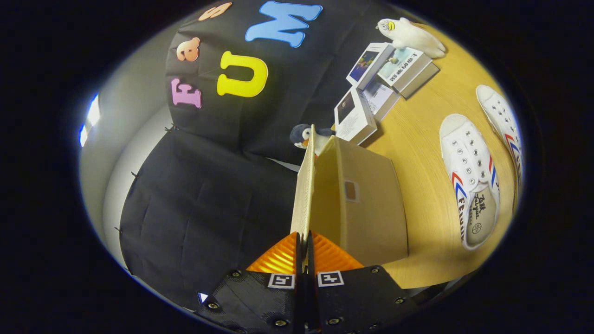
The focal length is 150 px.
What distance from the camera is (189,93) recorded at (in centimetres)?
70.7

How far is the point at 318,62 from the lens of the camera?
0.542 m

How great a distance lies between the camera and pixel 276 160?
127.8cm

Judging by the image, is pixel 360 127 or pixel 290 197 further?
pixel 290 197

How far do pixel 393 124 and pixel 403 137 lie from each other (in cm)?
6.4

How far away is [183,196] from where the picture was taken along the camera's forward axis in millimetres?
763

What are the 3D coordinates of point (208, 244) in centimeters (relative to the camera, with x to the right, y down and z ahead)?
(-54.4, 48.0, 67.7)

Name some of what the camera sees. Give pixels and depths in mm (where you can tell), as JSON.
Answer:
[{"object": "shoes", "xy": [471, 181]}, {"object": "table", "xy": [417, 153], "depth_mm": 258}]

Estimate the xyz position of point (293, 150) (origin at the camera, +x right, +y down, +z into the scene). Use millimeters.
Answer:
(-64, -199, 1144)

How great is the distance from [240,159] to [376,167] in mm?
1031

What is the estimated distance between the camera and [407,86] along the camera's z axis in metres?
0.243

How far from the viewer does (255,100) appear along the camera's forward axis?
78.6cm

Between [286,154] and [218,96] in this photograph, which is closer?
[218,96]

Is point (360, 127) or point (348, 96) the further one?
point (348, 96)

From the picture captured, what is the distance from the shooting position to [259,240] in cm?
82.6

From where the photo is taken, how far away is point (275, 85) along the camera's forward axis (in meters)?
0.689

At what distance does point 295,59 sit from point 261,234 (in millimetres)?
1135

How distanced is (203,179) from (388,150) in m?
1.056
